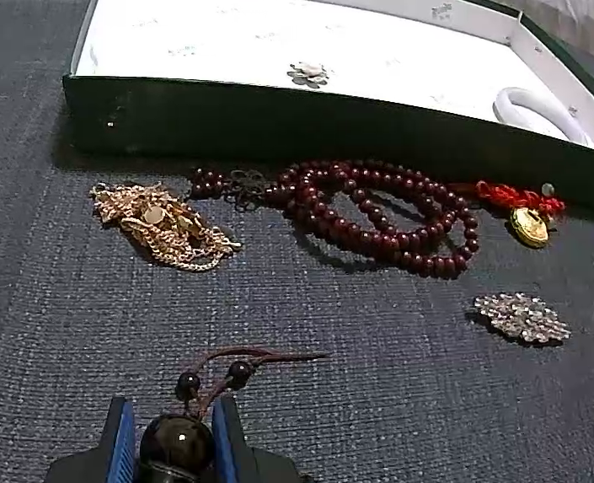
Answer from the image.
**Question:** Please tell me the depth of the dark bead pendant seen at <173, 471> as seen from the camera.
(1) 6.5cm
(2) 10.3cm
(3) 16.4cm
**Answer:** (2) 10.3cm

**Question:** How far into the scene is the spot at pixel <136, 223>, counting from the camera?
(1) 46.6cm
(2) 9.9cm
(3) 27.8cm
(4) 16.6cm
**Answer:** (4) 16.6cm

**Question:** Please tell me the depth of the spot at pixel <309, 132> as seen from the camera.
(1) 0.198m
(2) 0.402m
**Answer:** (1) 0.198m

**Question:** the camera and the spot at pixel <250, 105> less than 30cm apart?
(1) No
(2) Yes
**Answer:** (2) Yes

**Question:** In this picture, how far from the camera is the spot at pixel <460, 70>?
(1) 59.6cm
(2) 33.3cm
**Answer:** (2) 33.3cm

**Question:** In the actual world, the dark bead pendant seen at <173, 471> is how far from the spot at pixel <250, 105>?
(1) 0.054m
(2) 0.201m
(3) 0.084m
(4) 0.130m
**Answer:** (4) 0.130m

